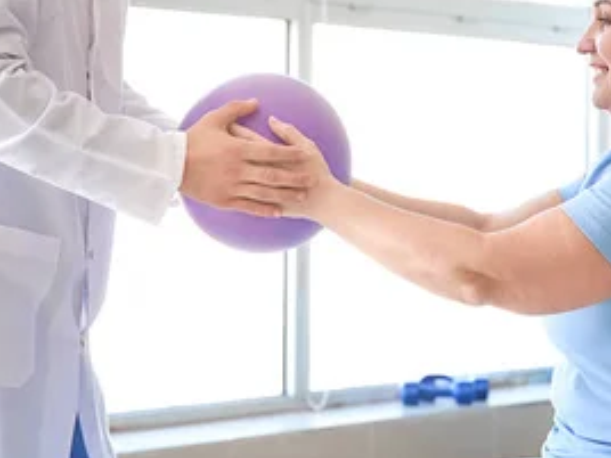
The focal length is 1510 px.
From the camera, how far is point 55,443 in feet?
6.03

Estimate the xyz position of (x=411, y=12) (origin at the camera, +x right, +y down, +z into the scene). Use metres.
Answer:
(0.32, -0.66, 4.58)

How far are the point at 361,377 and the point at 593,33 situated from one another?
2677 millimetres

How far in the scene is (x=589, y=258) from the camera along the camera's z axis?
1.78 m

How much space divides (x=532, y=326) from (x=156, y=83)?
187 centimetres

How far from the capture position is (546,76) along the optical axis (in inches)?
206

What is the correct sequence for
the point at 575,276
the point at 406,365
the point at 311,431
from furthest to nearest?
1. the point at 406,365
2. the point at 311,431
3. the point at 575,276

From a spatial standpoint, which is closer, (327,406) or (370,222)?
(370,222)

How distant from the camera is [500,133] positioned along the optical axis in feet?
16.6

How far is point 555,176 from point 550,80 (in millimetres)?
337

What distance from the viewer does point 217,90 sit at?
203 centimetres

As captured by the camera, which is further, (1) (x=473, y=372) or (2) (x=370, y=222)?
(1) (x=473, y=372)

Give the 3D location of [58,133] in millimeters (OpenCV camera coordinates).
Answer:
(-284, -110, 1731)

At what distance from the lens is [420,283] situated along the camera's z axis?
1869 mm

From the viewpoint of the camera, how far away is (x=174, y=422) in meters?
3.96

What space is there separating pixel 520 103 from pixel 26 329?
11.6 ft

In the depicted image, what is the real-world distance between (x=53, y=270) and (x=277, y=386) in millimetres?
2540

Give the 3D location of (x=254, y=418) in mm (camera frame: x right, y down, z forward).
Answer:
(-140, 517, 4166)

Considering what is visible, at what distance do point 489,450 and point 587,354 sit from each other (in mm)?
2683

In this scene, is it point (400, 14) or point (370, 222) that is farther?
point (400, 14)

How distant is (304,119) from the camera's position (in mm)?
2032

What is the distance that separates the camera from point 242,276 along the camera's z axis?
4207 mm

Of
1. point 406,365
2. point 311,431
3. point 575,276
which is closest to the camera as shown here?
point 575,276
